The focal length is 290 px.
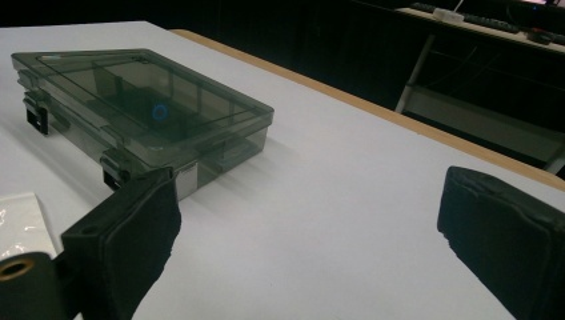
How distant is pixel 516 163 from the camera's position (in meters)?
0.41

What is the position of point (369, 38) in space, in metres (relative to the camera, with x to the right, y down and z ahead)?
(0.588, -0.817, 1.914)

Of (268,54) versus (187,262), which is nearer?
(187,262)

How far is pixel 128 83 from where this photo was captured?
0.948ft

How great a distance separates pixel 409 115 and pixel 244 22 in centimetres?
105.5

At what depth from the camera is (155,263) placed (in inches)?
2.94

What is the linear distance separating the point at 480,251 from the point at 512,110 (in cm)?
185.7

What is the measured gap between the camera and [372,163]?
12.47 inches

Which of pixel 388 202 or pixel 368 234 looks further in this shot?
pixel 388 202

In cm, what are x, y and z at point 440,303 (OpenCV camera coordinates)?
(10.6, 9.5, 19.1)

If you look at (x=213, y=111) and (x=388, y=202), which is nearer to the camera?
(x=388, y=202)

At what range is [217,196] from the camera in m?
0.23

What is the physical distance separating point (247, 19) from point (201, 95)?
1.40 meters

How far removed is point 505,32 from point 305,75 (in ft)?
3.19

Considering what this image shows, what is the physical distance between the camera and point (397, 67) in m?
1.92

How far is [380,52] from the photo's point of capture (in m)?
1.93

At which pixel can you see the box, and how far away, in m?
[132,100], 0.297 m

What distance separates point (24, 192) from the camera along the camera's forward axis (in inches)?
8.00
